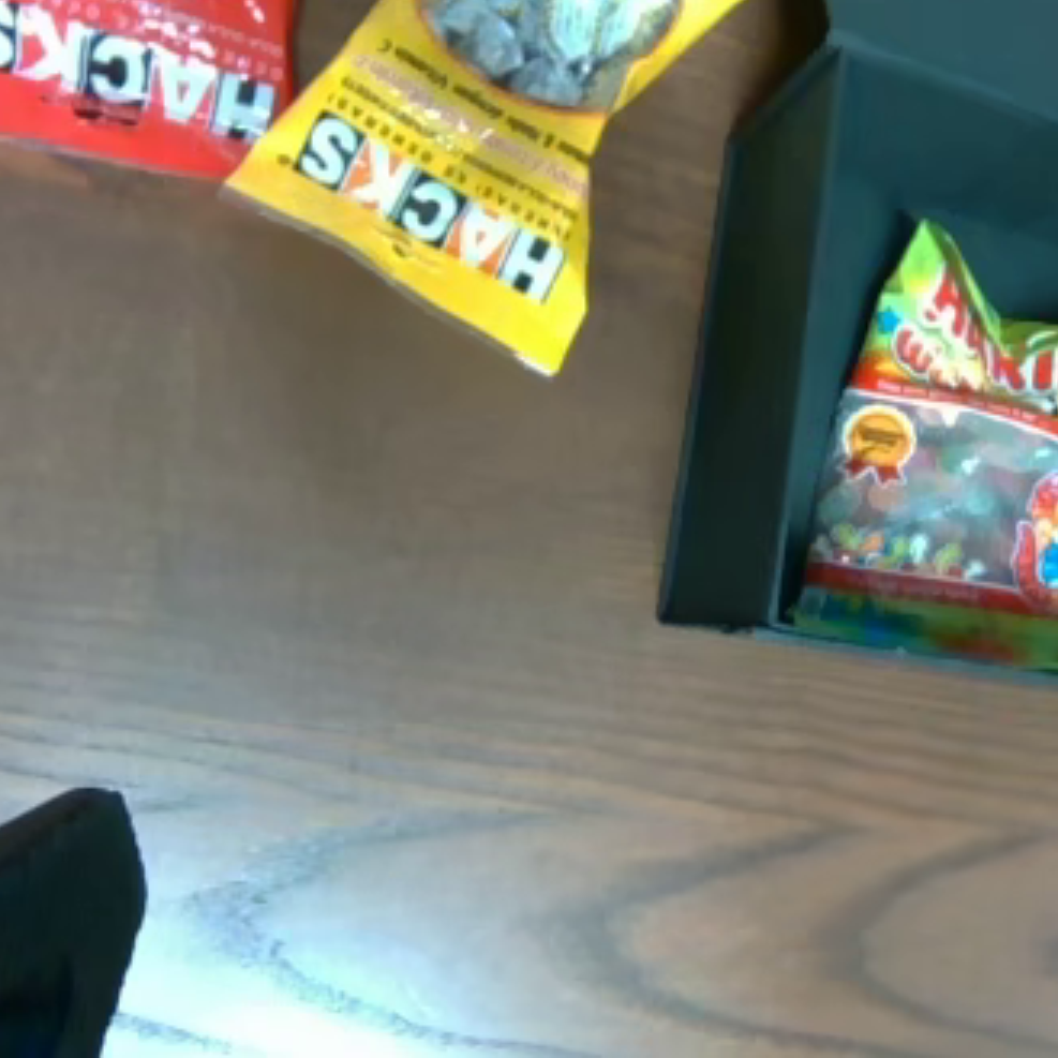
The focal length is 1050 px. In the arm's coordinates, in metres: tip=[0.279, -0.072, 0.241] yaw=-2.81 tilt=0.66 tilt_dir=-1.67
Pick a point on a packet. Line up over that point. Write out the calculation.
Packet: at (992, 464)
Spot straight below the gripper: (356, 686)
Error right in the picture ≈ 0.217 m
Error up in the picture ≈ 0.079 m
Picture right, in the arm's axes = (cos(yaw), sin(yaw)) = (cos(-2.81), sin(-2.81)) = (-0.946, -0.326)
Picture up, in the arm's axes = (-sin(yaw), cos(yaw)) = (0.326, -0.946)
Move = error right × picture right + error up × picture up = 0.217 × (-0.946, -0.326) + 0.079 × (0.326, -0.946) = (-0.180, -0.145) m
Goal = tip + move = (0.279, -0.072) + (-0.180, -0.145) = (0.099, -0.217) m
Distance to move = √((-0.180)² + (-0.145)²) = 0.231 m
Lined up before moving (within 0.02 m)? 0.231 ≥ 0.02, so no
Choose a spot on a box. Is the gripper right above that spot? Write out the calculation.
Box: at (1027, 104)
Spot straight below the gripper: (356, 686)
Error right in the picture ≈ 0.196 m
Error up in the picture ≈ 0.188 m
Picture right, in the arm's axes = (cos(yaw), sin(yaw)) = (cos(-2.81), sin(-2.81)) = (-0.946, -0.326)
Picture up, in the arm's axes = (-sin(yaw), cos(yaw)) = (0.326, -0.946)
Move = error right × picture right + error up × picture up = 0.196 × (-0.946, -0.326) + 0.188 × (0.326, -0.946) = (-0.124, -0.242) m
Goal = tip + move = (0.279, -0.072) + (-0.124, -0.242) = (0.155, -0.314) m
Distance to move = √((-0.124)² + (-0.242)²) = 0.272 m
Lined up (within 0.02 m)? 0.272 ≥ 0.02, so no
